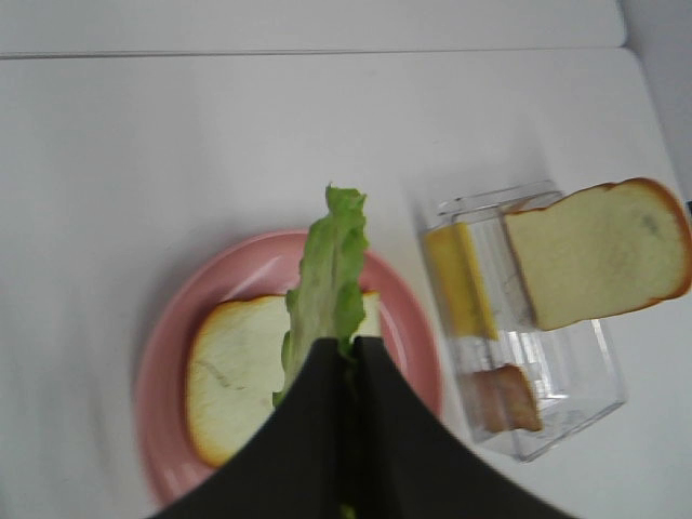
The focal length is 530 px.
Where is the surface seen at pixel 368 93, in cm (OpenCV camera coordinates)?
(2.0, -12.0, 45.1)

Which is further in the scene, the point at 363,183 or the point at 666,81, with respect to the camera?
the point at 666,81

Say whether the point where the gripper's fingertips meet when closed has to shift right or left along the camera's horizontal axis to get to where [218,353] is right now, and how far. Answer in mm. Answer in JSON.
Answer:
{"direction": "left", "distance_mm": 75}

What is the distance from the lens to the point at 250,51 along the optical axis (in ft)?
1.333

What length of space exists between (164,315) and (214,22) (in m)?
0.221

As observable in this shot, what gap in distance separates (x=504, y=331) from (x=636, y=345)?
0.183m

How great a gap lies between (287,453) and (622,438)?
53.9cm

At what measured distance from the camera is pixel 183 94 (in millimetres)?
371

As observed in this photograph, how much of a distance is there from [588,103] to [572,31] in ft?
0.288

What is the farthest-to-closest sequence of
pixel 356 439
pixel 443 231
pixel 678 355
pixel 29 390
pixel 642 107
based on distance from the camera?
pixel 642 107 → pixel 678 355 → pixel 443 231 → pixel 29 390 → pixel 356 439

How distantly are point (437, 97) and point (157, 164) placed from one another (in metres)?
0.262

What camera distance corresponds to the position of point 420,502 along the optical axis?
6.1cm

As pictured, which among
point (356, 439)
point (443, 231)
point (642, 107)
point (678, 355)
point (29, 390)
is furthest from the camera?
point (642, 107)

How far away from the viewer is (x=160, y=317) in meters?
0.309

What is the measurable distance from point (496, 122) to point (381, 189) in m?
0.162

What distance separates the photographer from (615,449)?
1.649 ft

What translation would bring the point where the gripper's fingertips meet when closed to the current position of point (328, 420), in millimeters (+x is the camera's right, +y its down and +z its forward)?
(-2, -3, -37)

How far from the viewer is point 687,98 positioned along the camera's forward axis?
64.1 centimetres

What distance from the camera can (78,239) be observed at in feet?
1.048

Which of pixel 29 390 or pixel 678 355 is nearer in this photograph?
pixel 29 390

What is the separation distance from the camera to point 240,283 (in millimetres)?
348

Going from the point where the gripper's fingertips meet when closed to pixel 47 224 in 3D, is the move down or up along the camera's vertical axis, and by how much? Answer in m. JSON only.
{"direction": "up", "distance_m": 0.038}

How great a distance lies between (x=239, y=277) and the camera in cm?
34.7

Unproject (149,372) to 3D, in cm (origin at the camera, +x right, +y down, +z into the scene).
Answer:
(-10.9, 7.6, 30.0)

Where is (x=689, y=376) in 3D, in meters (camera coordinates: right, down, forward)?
(0.374, 0.153, 0.583)

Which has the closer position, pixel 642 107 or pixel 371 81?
pixel 371 81

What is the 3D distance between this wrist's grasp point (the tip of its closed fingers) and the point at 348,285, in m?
0.021
